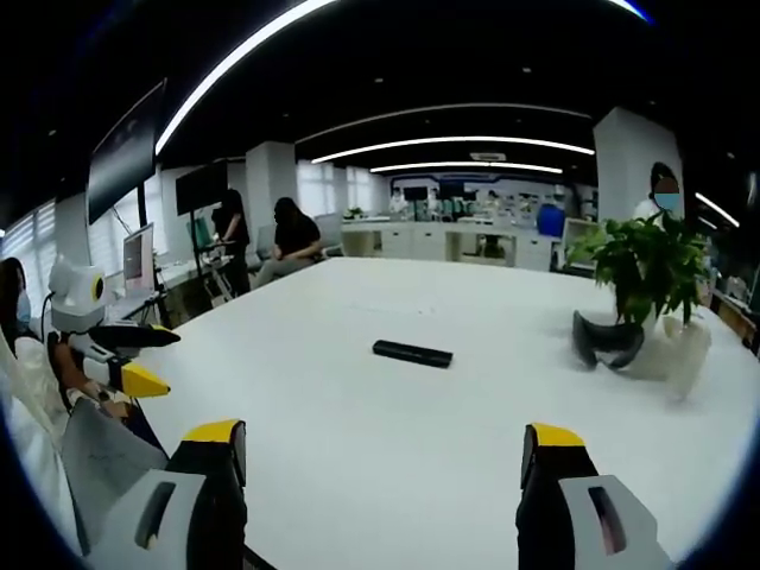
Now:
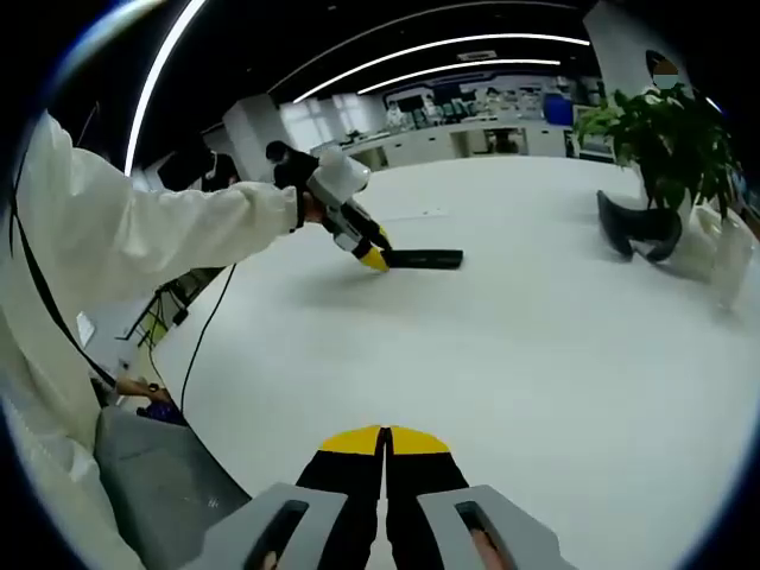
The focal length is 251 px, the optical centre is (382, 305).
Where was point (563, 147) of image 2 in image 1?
[548, 258]
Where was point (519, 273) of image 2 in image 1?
[496, 378]
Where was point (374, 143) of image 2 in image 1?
[373, 225]
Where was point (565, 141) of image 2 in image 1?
[551, 252]
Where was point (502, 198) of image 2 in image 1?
[488, 309]
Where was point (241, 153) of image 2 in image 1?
[251, 195]
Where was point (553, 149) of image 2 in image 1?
[539, 259]
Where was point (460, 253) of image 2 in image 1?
[450, 355]
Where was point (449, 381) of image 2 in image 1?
[433, 458]
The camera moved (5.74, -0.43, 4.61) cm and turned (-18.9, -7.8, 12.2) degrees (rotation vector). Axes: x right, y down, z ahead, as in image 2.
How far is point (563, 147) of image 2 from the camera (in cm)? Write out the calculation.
Same point in image 1: (548, 258)
Lens distortion: too large to triangulate
Depth by eye ≈ 146.3 cm
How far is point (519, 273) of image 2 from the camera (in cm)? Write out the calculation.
Same point in image 1: (496, 378)
Lens distortion: too large to triangulate
Depth by eye ≈ 30.8 cm
